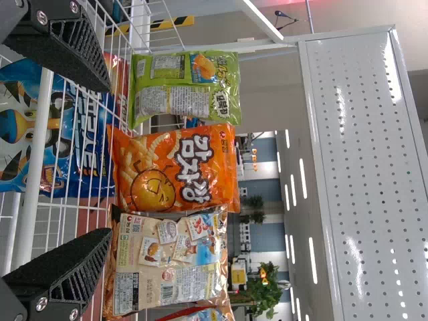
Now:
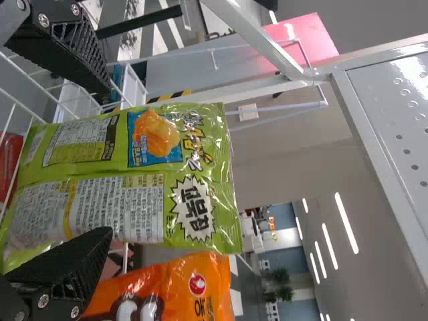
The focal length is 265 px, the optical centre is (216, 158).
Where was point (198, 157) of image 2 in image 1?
[224, 81]
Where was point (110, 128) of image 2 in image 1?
[181, 62]
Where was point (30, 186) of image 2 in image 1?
[146, 87]
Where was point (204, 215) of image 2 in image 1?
[226, 108]
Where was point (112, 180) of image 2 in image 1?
[186, 88]
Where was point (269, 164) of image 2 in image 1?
[259, 97]
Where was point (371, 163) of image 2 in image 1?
[304, 92]
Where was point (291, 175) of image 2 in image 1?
[276, 108]
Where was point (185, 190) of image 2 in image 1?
[218, 96]
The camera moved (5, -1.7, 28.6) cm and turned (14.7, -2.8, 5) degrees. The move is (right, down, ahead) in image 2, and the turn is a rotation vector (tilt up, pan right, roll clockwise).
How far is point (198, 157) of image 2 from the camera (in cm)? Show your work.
In image 1: (224, 81)
Lens distortion: small
Without the rotation = (224, 81) rotated by (-14.7, 2.8, -5) degrees = (233, 150)
Disparity in x = 233 - 198 = 35 px
Pixels from centre = 233 - 216 = 17 px
Depth = (focal length · move right - pixels from centre · move ahead) / disparity = (265 · 5 - 17 · 28.6) / 35 = (1325 - 486.2) / 35 = 838.8 / 35 = 24.0 cm
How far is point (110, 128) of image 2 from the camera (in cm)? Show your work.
In image 1: (181, 62)
Lens distortion: small
Without the rotation = (181, 62) rotated by (-14.7, 2.8, -5) degrees = (191, 137)
Disparity in x = 191 - 110 = 81 px
Pixels from centre = 191 - 216 = -25 px
Depth = (focal length · move right - pixels from centre · move ahead) / disparity = (265 · 5 - (-25) · 28.6) / 81 = (1325 - (-715)) / 81 = 2040 / 81 = 25.2 cm
